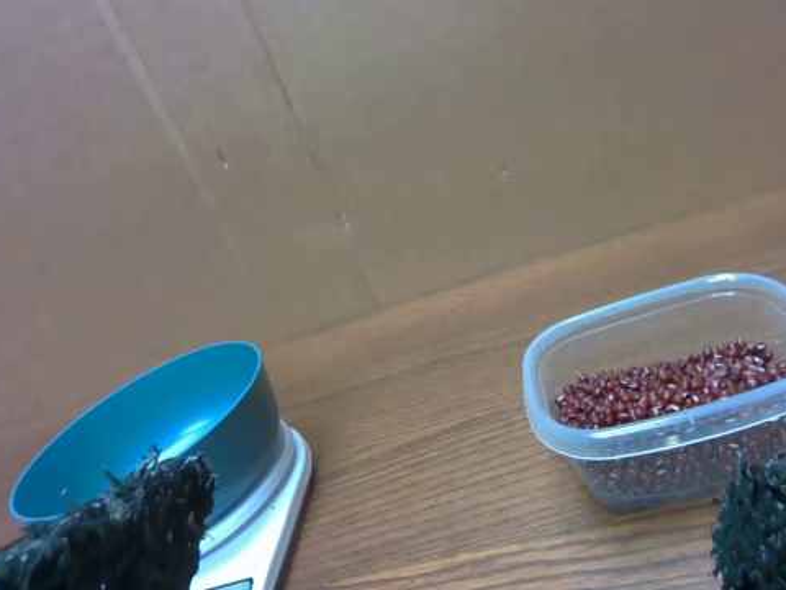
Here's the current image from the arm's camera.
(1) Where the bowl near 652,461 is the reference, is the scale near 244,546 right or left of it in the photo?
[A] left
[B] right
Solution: A
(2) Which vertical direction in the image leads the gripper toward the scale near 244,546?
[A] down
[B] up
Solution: A
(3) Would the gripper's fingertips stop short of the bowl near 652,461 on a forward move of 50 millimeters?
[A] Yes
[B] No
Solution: A
